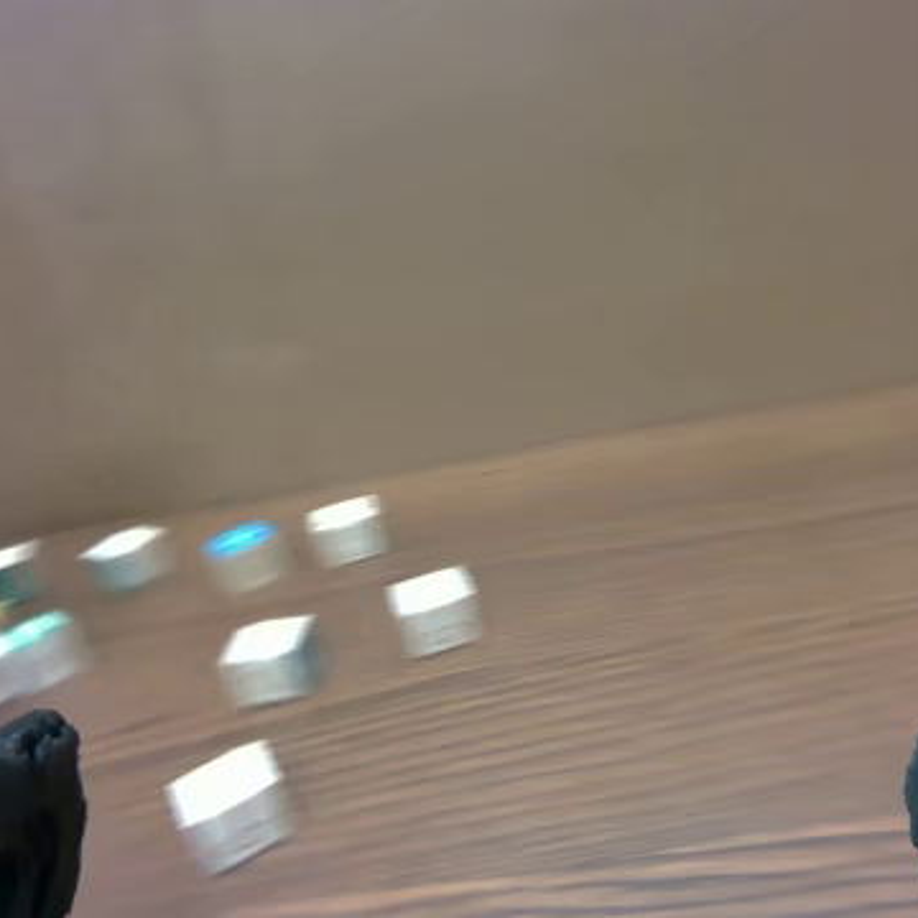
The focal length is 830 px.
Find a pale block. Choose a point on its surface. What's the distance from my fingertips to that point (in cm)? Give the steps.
Where the fingertips would meet: at (513, 760), depth ≈ 9.5 cm
Pale block: at (230, 801), depth ≈ 31.9 cm
Forward = object depth - fingertip depth = 31.9 - 9.5 = 22.4 cm
Right of the fingertips ≈ -11.0 cm
Down from the fingertips ≈ 9.9 cm
Total distance = √(forward² + right² + down²) = √(22.4² + (-11.0)² + 9.9²) = 26.8 cm
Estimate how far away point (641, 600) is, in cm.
43.5
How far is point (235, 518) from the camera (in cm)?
61.9
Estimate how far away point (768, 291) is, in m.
0.587
